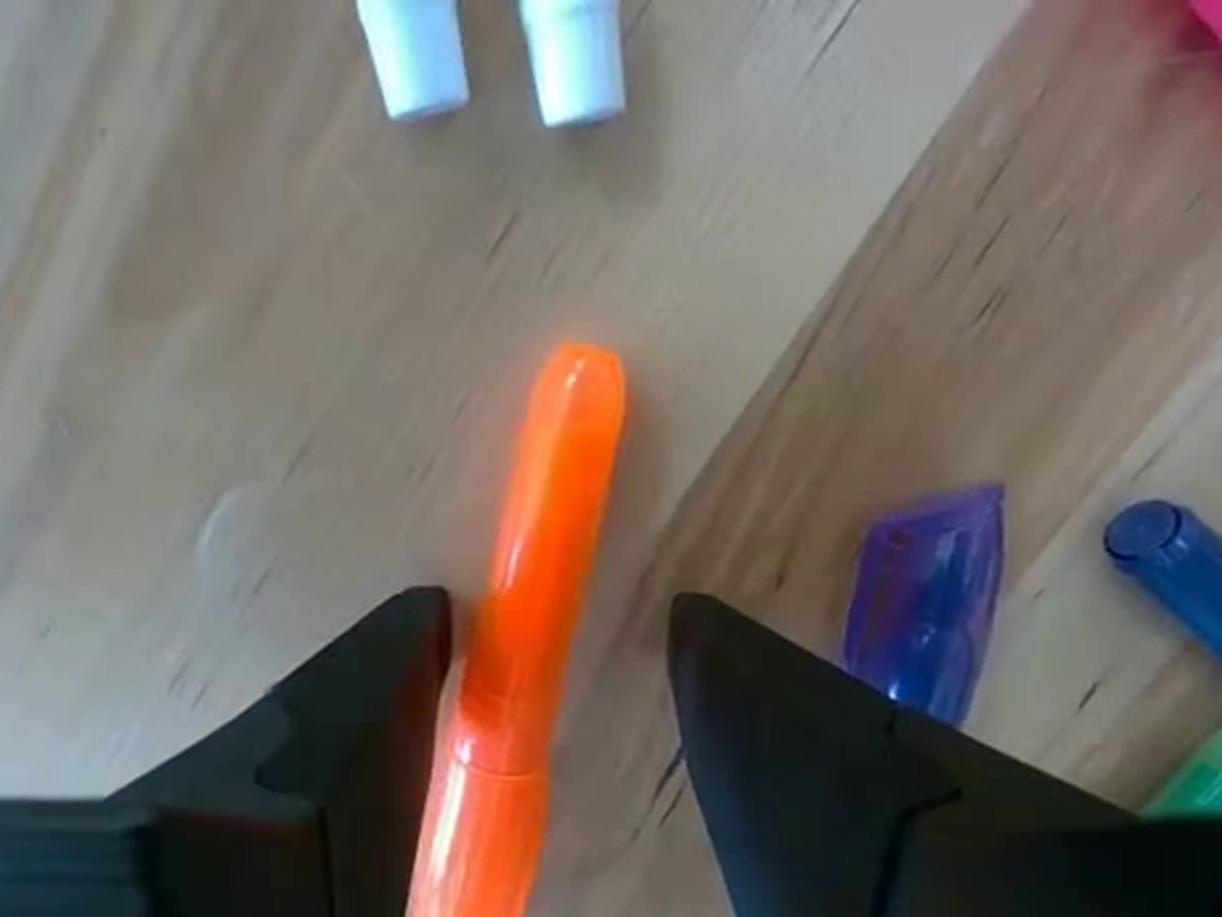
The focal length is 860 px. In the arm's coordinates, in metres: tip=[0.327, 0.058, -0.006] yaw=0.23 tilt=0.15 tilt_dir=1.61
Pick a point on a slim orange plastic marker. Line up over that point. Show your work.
Slim orange plastic marker: pixel (542, 541)
Where the gripper would land: (570, 636)
Offset right in the picture ≈ -0.004 m
Offset up in the picture ≈ 0.016 m
Picture right, in the arm's axes = (cos(yaw), sin(yaw)) = (cos(0.23), sin(0.23)) = (0.974, 0.228)
Picture up, in the arm's axes = (-sin(yaw), cos(yaw)) = (-0.228, 0.974)
Move = offset right × picture right + offset up × picture up = -0.004 × (0.974, 0.228) + 0.016 × (-0.228, 0.974) = (-0.008, 0.015) m
New position = tip + move = (0.327, 0.058) + (-0.008, 0.015) = (0.319, 0.073) m
Distance to move = √((-0.008)² + 0.015²) = 0.017 m
Lined up to begin with (within 0.02 m)? 0.017 < 0.02, so yes
